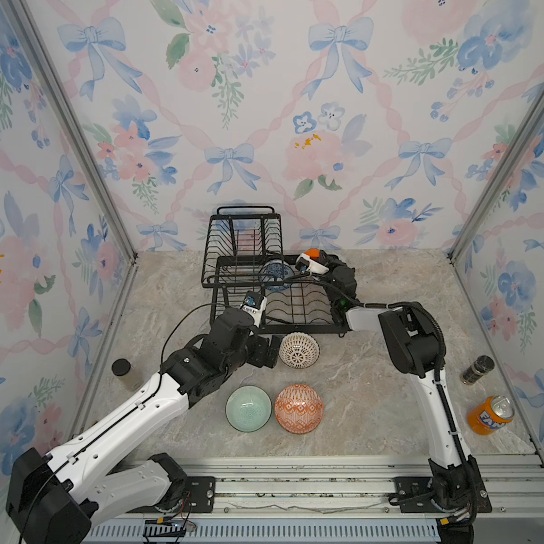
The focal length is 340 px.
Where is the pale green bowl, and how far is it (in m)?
(247, 409), 0.866 m
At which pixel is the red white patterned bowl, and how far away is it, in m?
(298, 409), 0.857 m
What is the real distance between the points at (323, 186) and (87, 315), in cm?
80.9
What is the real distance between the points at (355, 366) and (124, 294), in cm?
78.6
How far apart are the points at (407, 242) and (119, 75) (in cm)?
102.0
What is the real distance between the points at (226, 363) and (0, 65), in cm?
74.1
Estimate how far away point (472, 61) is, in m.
0.803
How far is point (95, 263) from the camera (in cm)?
104.0
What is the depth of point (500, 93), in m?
0.854
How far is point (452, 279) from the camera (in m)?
1.168
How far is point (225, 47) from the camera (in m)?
0.785
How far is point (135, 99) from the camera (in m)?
0.860
